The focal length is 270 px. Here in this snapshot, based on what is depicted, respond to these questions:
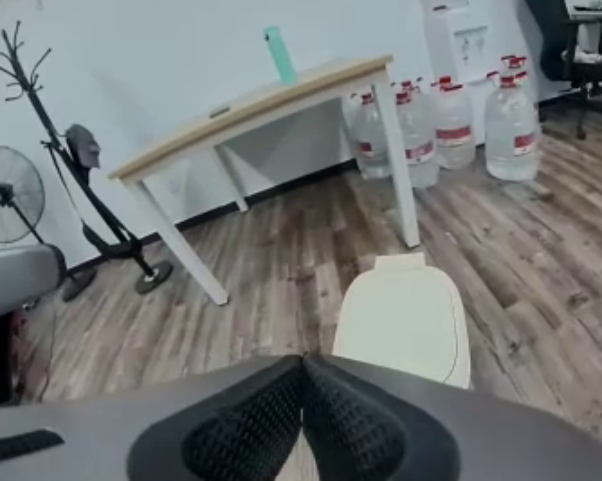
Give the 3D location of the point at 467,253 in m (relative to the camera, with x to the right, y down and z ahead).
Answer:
(0.712, 0.062, 1.071)

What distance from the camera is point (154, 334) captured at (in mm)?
1375

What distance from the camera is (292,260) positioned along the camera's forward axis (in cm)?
146.1

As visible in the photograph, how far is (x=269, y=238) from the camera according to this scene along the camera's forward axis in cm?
170.8

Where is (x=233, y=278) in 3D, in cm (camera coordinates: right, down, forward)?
(-38.3, 21.8, 152.9)

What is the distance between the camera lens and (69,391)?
1.19 metres

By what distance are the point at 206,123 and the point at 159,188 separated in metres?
1.48

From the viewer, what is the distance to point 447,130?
1437 mm

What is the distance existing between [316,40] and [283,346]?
1.79 m

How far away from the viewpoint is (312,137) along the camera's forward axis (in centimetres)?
189.9

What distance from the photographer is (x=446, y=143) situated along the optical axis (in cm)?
148.8

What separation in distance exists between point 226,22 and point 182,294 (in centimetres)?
174.1

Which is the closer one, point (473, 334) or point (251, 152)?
point (473, 334)

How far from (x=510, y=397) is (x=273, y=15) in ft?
7.15

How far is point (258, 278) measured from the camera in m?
1.45

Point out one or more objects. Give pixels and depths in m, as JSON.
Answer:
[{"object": "bin", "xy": [404, 317], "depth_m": 0.487}]

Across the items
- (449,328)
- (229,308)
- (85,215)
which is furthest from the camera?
(85,215)
